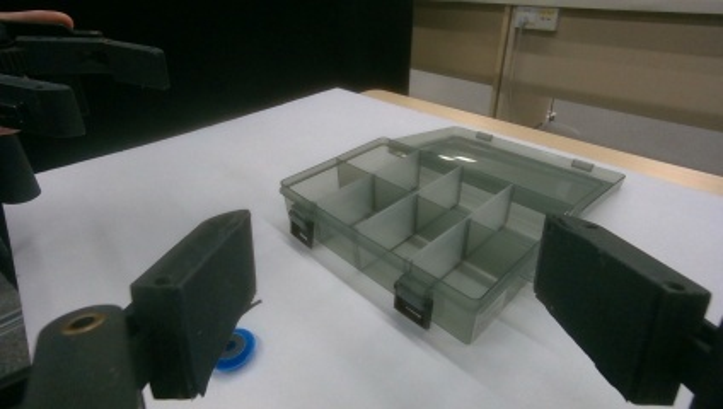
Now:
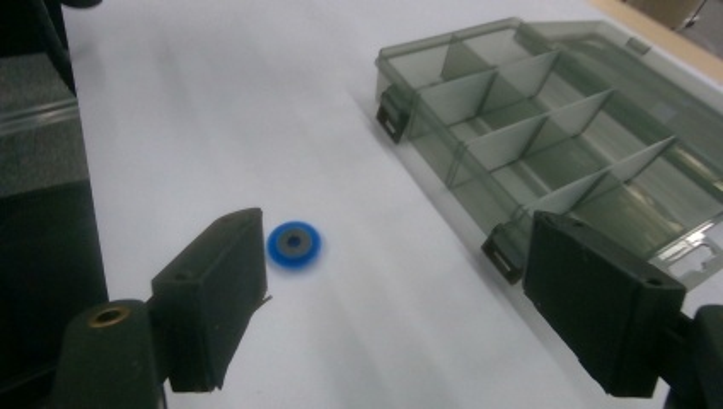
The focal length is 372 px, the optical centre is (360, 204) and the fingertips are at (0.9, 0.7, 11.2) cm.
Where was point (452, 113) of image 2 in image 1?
[351, 213]
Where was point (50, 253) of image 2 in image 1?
out of view
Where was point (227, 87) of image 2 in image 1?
[158, 243]
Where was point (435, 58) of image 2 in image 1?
[329, 178]
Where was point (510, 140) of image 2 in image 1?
[396, 219]
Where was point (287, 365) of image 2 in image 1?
out of view
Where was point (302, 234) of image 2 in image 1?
[237, 338]
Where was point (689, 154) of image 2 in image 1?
[529, 193]
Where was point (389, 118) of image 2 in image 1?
[300, 229]
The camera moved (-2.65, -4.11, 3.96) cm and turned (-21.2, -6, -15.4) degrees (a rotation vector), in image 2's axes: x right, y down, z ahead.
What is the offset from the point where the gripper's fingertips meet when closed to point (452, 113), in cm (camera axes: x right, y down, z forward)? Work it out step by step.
In image 1: (351, 213)
Lens distortion: small
Without the rotation = (351, 213) rotated by (21.2, 6, 15.4) degrees = (408, 74)
Shift in x = 408 − 452 = -44 px
Pixels from centre = 408 − 360 = 48 px
Depth = (focal length × move right − pixels from centre × move ahead) / shift = (372 × (-2.65) − 48 × 3.96) / (-44) = (-985.8 − 190.08) / (-44) = -1175.88 / (-44) = 26.7 cm
Right of the camera = (x − centre x) × depth / focal length = (452 − 360) × 26.7 / 372 = 6.6 cm
Down from the camera = (y − centre y) × depth / focal length = (113 − 204) × 26.7 / 372 = -6.5 cm
Offset = (right, down, depth) − fingertips = (6.6, -6.5, 26.7) − (0.9, 0.7, 11.2) = (5.7, -7.2, 15.5) cm
If I closed now, would that point be between the fingertips? no
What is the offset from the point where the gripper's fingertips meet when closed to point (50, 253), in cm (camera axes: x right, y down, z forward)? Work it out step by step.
In image 1: out of view, so can't triangulate
Depth by eye ≈ 25.1 cm
Right of the camera ≈ -21.2 cm
Down from the camera ≈ 3.3 cm
Offset = (right, down, depth) − fingertips = (-21.2, 3.3, 25.1) − (0.9, 0.7, 11.2) = (-22.1, 2.6, 13.9) cm
If I closed now, would that point be between the fingertips? no
